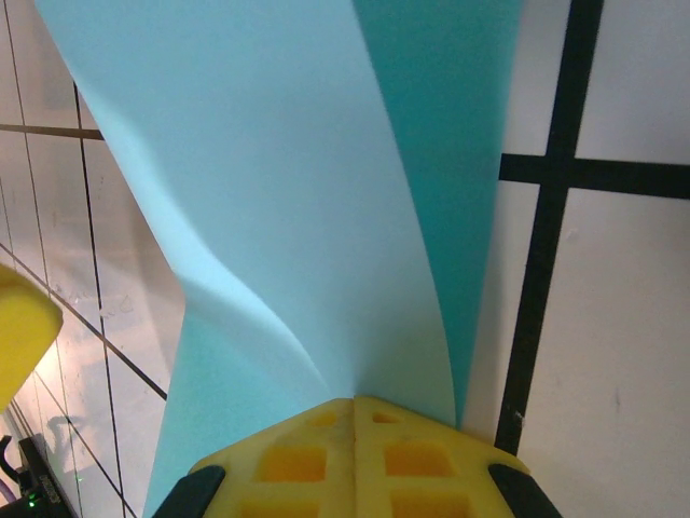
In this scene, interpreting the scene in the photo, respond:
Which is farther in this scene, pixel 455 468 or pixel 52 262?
pixel 52 262

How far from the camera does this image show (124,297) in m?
0.183

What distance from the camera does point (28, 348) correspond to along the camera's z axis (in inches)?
3.93

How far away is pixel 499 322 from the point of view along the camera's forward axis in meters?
0.069

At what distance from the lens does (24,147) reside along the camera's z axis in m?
0.259

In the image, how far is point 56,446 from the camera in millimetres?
356

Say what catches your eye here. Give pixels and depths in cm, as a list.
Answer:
- sheet [290,182]: 9.6 cm

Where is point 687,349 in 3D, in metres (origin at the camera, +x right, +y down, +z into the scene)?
(0.042, 0.011, 0.052)

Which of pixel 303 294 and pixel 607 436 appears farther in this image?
pixel 303 294

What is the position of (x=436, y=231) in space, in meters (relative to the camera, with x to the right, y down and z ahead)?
(0.016, -0.006, 0.074)

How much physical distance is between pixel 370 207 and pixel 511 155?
1.12 inches

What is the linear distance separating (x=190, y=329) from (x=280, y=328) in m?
0.050

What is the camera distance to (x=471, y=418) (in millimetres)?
75

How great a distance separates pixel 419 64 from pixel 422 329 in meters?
0.046

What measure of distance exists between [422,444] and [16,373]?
0.307ft

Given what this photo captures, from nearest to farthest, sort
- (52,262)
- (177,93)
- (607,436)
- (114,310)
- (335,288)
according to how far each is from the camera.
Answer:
(607,436) < (335,288) < (177,93) < (114,310) < (52,262)

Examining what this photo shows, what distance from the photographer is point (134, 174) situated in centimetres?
15.6

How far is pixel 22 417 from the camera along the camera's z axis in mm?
467
